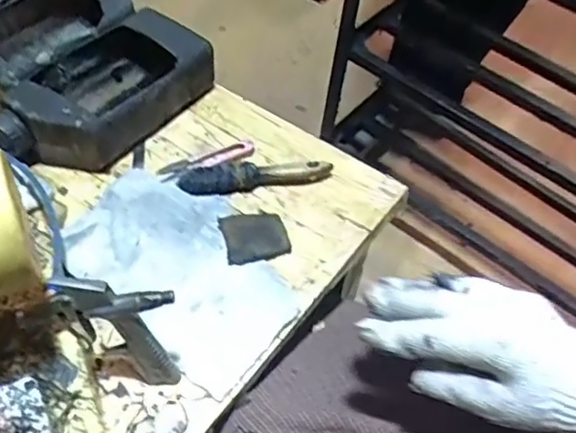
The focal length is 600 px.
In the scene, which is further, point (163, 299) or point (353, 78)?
point (353, 78)

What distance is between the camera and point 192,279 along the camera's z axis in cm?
51.6

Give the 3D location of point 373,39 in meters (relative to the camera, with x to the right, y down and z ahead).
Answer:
(0.158, -0.328, 1.132)

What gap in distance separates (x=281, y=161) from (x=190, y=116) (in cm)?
12.0

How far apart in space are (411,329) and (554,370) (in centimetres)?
8.7

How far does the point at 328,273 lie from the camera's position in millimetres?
543

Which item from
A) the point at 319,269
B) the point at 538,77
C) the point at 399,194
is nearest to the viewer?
the point at 319,269

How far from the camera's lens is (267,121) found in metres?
0.660

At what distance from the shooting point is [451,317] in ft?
1.308

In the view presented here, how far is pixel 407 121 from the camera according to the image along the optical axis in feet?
4.541

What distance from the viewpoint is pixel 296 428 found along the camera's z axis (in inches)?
17.88

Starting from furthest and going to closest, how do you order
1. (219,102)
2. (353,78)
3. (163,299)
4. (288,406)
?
(353,78) > (219,102) > (288,406) > (163,299)

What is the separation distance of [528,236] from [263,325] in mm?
827

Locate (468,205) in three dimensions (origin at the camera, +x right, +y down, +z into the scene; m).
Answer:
(0.360, -0.022, 1.216)

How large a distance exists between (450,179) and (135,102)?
0.793m

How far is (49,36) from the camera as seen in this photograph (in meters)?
0.701

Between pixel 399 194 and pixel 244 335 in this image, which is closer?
pixel 244 335

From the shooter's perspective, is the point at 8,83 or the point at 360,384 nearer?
the point at 360,384

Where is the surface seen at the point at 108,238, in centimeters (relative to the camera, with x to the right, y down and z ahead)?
(-16.2, 2.0, 53.0)

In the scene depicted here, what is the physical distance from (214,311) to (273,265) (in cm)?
7.1

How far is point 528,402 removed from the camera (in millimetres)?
370

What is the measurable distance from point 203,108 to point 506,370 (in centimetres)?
43.8

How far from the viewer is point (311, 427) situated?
0.456 m
